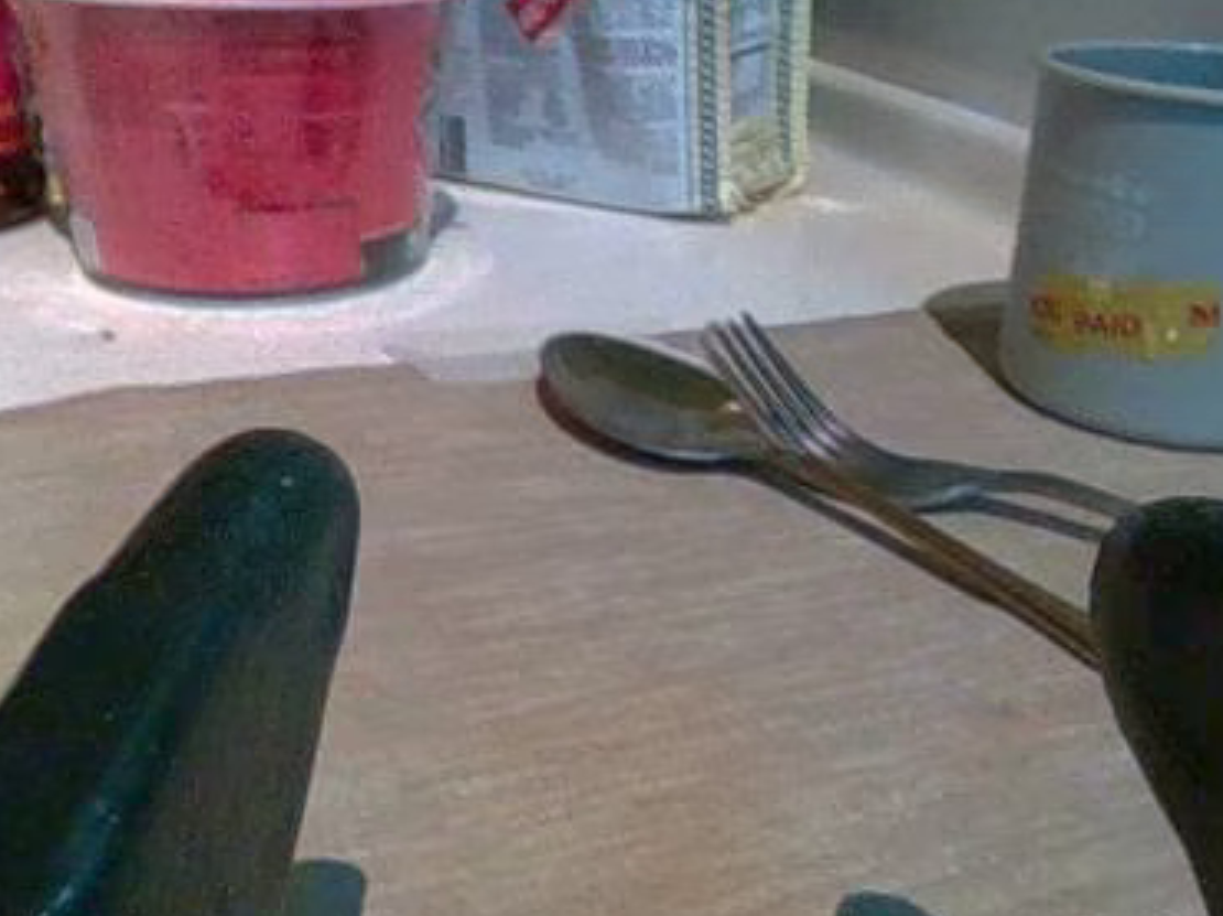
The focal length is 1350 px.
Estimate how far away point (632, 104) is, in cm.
45.1
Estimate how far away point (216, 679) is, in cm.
7.1
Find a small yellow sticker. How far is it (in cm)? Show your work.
Pixel: (1075, 315)
Endpoints: (1028, 312), (1220, 323)
Apparent span = √((1220 - 1028)² + (323 - 312)²) = 192 px
True span ≈ 4.2 cm
Distance = focal length × true span / apparent span = 1350 × 4.2 / 192 = 29.5 cm
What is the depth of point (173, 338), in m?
0.345
